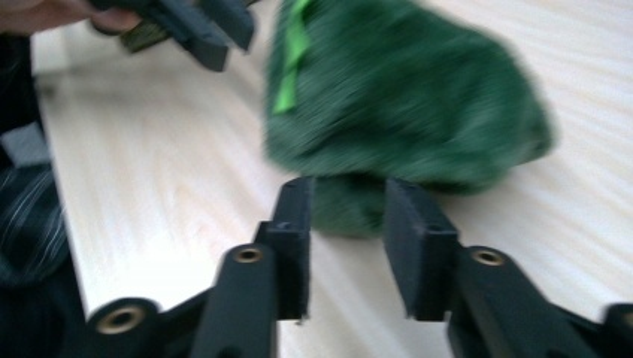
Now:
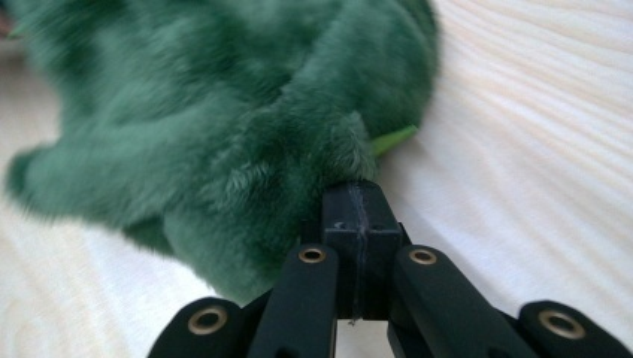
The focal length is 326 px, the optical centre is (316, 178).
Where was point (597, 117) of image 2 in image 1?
[625, 122]
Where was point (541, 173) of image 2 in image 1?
[589, 154]
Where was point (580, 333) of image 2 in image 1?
on the gripper
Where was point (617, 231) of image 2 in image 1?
out of view
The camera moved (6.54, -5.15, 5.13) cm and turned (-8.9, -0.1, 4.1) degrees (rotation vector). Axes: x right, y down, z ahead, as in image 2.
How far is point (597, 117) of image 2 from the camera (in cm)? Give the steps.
Match in image 1: (625, 122)
Lens distortion: small
Corrected for the turn = (625, 122) rotated by (8.9, 0.1, -4.1) degrees = (633, 44)
Parallax in y = 44 - 117 = -73 px
Pixels from centre = 44 - 178 = -134 px
Depth = (focal length * move down - pixels from centre * move ahead) / parallax = (326 * (-5.15) - (-134) * 5.13) / (-73) = (-1678.9 - (-687.42)) / (-73) = -991.48 / (-73) = 13.6 cm
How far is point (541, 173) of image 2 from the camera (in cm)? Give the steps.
Match in image 1: (589, 154)
Lens distortion: small
Corrected for the turn = (589, 154) rotated by (8.9, 0.1, -4.1) degrees = (594, 82)
Parallax in y = 82 - 173 = -91 px
Pixels from centre = 82 - 178 = -96 px
Depth = (focal length * move down - pixels from centre * move ahead) / parallax = (326 * (-5.15) - (-96) * 5.13) / (-91) = (-1678.9 - (-492.48)) / (-91) = -1186.42 / (-91) = 13.0 cm
